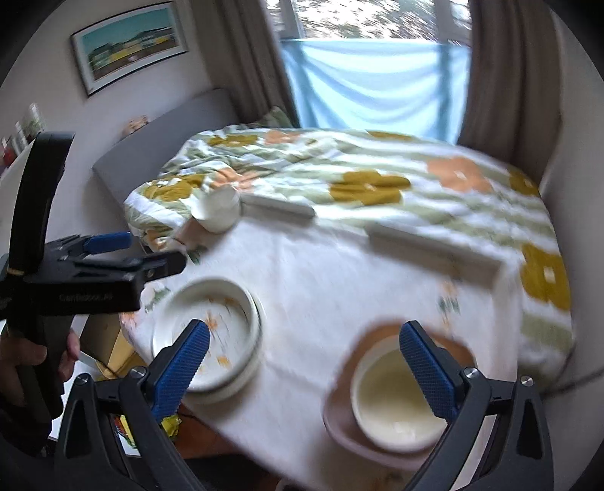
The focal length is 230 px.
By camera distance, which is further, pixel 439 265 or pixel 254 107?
pixel 254 107

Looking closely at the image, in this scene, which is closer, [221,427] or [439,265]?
[221,427]

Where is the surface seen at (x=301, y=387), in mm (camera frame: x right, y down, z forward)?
(0, 158, 252)

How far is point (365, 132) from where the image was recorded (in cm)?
99.1

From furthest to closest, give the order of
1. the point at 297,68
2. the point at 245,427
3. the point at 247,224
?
the point at 297,68 > the point at 247,224 > the point at 245,427

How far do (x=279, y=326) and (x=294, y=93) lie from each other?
1.553 meters

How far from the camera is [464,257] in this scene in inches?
11.89

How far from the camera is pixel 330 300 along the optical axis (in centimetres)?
32.1

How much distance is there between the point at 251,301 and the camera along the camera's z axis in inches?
11.90

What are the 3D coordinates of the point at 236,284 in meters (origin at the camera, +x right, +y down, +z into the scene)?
(-0.093, 0.039, 0.322)

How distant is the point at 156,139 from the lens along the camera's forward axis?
3.158 feet

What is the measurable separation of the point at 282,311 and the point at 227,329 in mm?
83

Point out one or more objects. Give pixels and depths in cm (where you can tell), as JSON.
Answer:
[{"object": "brown plate", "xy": [339, 415]}, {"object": "bench", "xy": [339, 271], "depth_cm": 34.7}, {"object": "cream bowl", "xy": [396, 407]}]

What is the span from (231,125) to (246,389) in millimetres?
1522

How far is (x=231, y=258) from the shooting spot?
16.45 inches

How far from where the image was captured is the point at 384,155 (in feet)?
2.876

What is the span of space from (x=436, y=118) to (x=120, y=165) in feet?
5.821

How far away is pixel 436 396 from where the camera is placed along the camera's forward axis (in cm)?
6.6
